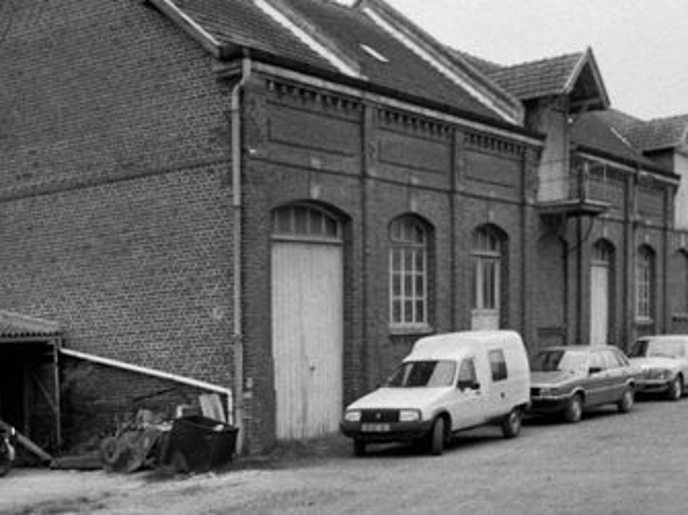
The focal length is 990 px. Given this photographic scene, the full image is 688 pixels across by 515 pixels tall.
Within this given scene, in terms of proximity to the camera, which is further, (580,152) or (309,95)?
(580,152)

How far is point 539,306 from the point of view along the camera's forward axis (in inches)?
1018

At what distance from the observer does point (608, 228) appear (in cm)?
2900

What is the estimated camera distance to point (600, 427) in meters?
19.3

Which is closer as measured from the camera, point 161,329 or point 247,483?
point 247,483

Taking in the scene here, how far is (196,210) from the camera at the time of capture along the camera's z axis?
17585 millimetres

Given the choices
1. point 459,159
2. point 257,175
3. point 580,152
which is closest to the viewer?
point 257,175

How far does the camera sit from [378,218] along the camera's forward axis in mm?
20214

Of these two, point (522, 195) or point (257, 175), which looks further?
point (522, 195)

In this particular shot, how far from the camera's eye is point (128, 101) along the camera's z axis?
18631 millimetres

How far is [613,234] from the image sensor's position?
95.9 feet

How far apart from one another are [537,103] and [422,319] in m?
7.34

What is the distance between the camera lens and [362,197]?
19.7 metres

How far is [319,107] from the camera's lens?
18815mm

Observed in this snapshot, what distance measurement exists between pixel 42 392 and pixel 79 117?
535 cm

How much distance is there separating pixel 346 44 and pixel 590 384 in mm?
9110

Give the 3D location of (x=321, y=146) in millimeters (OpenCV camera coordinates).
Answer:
(-419, -2090, 18838)

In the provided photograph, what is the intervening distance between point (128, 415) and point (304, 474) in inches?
185

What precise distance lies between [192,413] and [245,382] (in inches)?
40.5

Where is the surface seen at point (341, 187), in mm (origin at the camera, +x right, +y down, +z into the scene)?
(-33, -1352, 19338)

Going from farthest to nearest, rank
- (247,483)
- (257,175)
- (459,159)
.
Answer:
(459,159)
(257,175)
(247,483)

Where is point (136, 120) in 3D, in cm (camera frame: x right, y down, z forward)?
(-382, -254, 1851)

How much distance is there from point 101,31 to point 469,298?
995 cm
